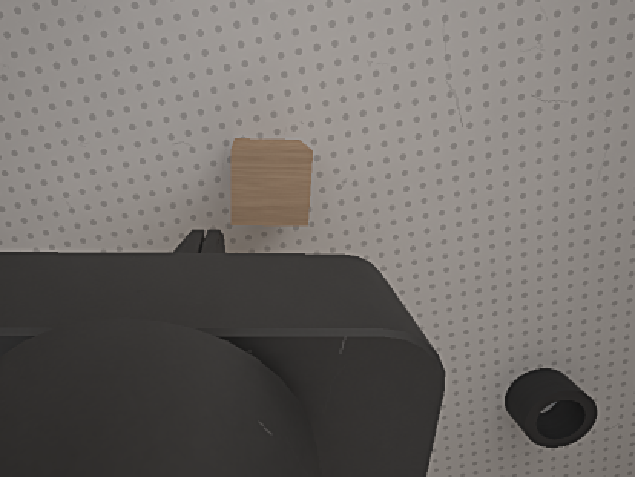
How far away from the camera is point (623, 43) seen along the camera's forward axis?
8.22 inches

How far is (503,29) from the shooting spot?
0.631 ft

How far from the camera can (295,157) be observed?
0.15m

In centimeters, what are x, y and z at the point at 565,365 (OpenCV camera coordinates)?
(16.2, 8.1, 29.3)

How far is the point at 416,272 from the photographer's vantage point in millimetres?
241

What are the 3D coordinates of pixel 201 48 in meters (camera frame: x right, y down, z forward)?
(-0.062, -0.100, 0.163)

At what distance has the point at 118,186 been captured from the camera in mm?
182

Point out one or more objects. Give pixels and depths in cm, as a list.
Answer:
- block (270, 183): 15.6 cm

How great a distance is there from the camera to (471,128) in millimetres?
211

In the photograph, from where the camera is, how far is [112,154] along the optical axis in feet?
0.57

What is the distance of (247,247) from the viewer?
8.36 inches
